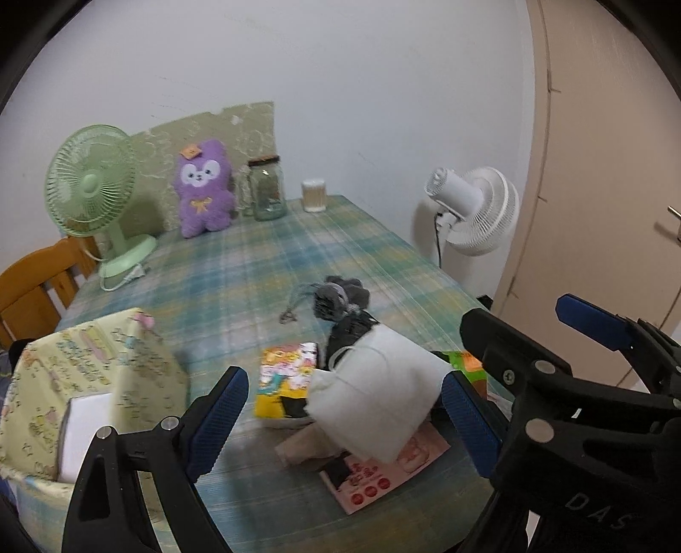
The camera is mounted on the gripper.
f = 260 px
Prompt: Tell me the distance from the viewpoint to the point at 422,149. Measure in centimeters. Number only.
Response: 70.0

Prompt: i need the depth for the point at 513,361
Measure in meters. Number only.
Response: 0.071

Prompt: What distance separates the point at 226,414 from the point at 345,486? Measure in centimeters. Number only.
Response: 11.7

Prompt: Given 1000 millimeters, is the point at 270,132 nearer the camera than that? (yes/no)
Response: Yes.

